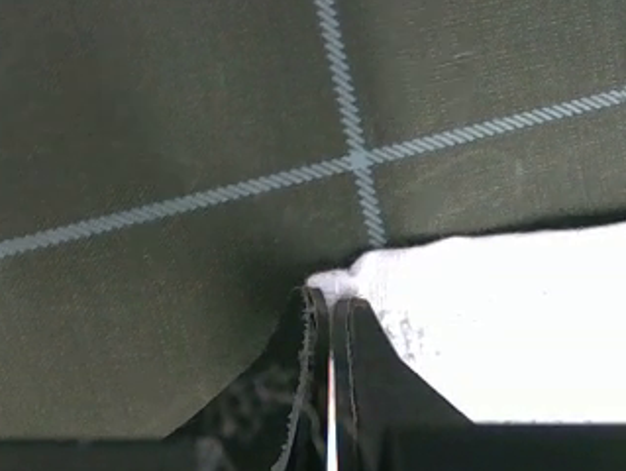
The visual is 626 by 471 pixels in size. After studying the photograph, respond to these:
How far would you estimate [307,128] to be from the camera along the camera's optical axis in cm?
14.7

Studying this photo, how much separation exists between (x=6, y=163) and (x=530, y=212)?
0.101m

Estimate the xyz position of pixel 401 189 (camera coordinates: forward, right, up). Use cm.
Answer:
(15.1, 1.7, 0.9)

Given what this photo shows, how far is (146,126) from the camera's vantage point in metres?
0.144

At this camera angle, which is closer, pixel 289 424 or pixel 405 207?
pixel 289 424

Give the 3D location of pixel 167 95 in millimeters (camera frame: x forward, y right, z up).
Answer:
(143, -27, 26)

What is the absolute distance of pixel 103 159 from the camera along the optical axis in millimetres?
145

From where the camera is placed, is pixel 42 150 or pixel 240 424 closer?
pixel 240 424

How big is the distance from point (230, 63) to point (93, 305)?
5.3cm

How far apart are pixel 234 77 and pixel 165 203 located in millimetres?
27

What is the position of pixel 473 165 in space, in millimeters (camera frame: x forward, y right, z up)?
(151, 32, 14)

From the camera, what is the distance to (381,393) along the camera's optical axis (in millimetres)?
93

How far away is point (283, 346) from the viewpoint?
4.46 inches

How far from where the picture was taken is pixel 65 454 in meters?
0.034

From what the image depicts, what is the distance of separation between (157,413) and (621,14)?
12.1 cm

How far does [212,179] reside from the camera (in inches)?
5.80

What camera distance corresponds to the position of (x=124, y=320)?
0.152m

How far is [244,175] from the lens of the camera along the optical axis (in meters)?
0.148

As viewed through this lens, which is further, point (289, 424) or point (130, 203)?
point (130, 203)

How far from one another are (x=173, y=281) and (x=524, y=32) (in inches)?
3.27

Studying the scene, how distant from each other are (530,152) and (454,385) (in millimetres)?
50
